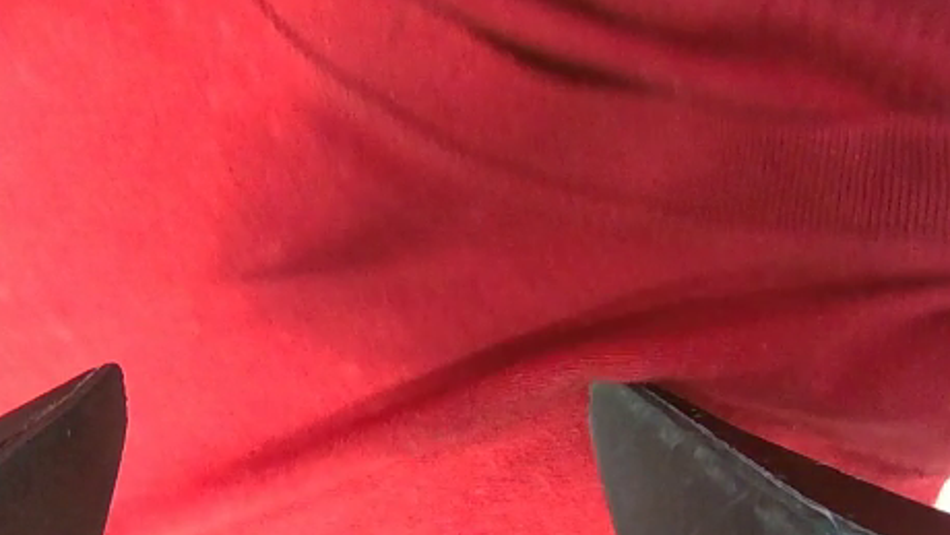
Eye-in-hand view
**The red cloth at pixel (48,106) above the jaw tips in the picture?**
Yes

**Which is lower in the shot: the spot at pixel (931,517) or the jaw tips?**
The spot at pixel (931,517)

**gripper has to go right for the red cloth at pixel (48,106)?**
No

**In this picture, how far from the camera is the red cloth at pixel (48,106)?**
~15.1 centimeters

